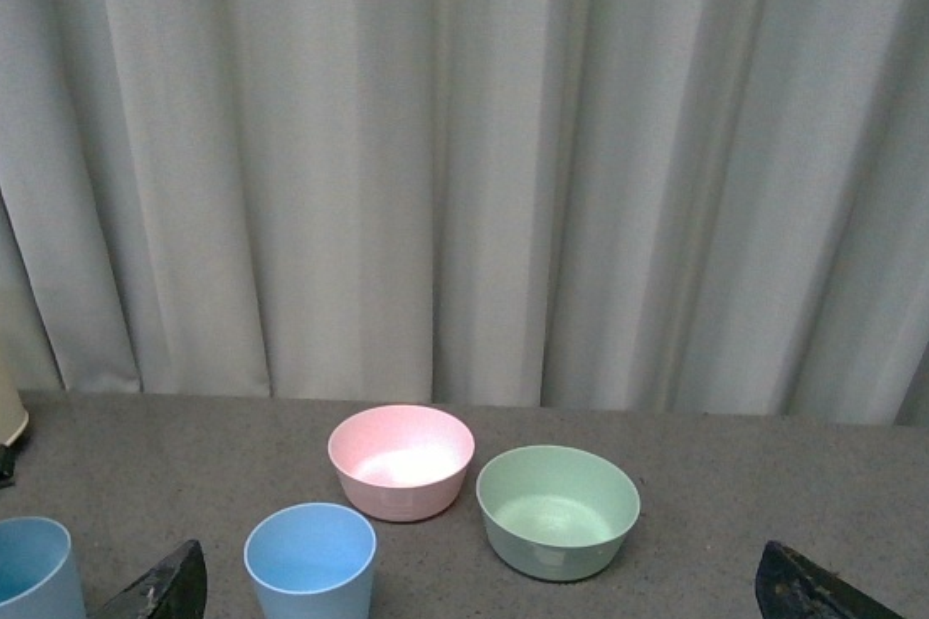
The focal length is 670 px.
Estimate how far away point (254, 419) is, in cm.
68.0
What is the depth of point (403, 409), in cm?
60.9
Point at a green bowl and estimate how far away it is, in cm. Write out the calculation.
Pixel: (559, 505)
Edges: (483, 513), (638, 513)
Apparent span = 638 - 483 = 155 px
Real span: about 11.6 cm
Depth = focal length * real span / apparent span = 670 * 11.6 / 155 = 50.1 cm
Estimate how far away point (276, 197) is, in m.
0.614
